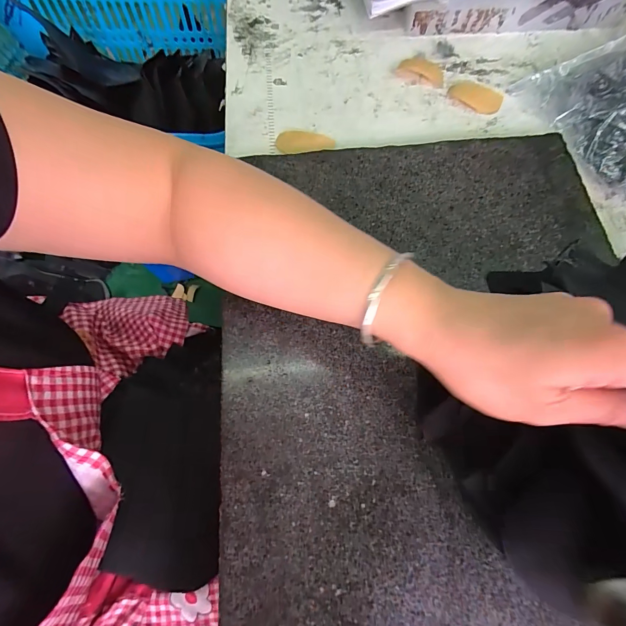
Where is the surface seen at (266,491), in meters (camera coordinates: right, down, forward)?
(-0.036, 0.138, 0.264)

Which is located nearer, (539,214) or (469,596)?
(469,596)

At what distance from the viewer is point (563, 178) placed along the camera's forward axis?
0.365 meters

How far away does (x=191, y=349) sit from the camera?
39.4 centimetres

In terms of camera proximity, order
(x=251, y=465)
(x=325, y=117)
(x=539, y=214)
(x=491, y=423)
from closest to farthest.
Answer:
(x=491, y=423), (x=251, y=465), (x=539, y=214), (x=325, y=117)

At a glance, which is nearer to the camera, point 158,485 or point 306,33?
point 158,485

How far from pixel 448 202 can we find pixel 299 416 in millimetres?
259

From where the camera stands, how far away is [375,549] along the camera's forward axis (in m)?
0.253

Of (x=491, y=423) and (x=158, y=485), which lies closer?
(x=491, y=423)

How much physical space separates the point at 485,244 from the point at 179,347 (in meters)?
0.347

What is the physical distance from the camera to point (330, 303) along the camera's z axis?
21.4 cm

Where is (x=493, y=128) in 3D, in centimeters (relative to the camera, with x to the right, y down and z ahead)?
(21.8, -22.4, 41.3)

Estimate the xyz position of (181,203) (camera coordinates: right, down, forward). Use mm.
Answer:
(-83, -70, 216)

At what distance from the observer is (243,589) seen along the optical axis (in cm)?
24.4

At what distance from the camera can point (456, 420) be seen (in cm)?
24.0

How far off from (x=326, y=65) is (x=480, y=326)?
0.421 meters

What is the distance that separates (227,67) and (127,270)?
809 millimetres

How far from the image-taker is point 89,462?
0.215 meters

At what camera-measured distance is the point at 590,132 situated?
385 millimetres

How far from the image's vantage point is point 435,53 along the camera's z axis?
445 mm

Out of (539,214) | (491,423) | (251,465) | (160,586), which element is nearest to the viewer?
(491,423)

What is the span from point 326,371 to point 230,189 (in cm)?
16.3

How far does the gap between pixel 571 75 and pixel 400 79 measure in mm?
202
